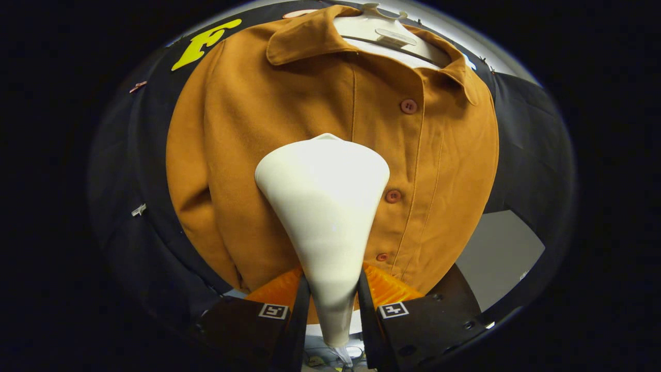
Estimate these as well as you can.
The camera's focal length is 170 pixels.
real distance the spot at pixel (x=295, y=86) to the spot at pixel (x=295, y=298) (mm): 166
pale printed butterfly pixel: not found
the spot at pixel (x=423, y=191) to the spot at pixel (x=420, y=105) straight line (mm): 92
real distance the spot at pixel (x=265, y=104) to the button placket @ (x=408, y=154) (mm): 123
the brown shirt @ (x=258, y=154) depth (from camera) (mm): 115
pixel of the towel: no towel in view
